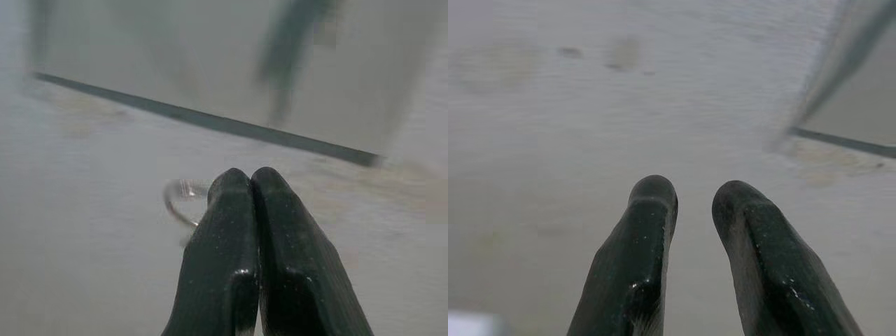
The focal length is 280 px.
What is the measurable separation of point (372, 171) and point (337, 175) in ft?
0.08

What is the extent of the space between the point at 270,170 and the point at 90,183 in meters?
0.26

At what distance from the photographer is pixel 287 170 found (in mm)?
227

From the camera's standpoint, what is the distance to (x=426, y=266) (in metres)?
0.22

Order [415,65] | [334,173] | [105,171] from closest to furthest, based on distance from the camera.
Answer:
[415,65], [334,173], [105,171]

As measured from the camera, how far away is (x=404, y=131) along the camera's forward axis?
19.2 cm

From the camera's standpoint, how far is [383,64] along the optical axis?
18.0 cm

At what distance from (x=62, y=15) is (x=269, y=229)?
0.27m

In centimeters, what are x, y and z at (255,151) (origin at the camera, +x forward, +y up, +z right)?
(23.0, 1.1, 2.6)

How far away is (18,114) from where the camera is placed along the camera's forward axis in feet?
0.97

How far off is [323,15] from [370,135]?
8.5cm

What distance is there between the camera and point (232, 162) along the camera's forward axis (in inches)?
9.42

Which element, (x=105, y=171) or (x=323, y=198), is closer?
(x=323, y=198)

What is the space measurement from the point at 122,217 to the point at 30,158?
0.12m

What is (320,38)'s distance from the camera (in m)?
0.18

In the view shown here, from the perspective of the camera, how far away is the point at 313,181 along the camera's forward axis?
224 mm

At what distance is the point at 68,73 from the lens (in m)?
0.26

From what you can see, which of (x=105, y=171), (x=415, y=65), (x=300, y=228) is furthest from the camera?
(x=105, y=171)

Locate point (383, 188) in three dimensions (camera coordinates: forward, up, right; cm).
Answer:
(21.1, -1.7, 11.9)

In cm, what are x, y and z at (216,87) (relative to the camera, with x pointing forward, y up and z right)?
(21.9, 6.0, -0.6)

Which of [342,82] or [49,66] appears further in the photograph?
[49,66]

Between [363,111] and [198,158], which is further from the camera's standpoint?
[198,158]
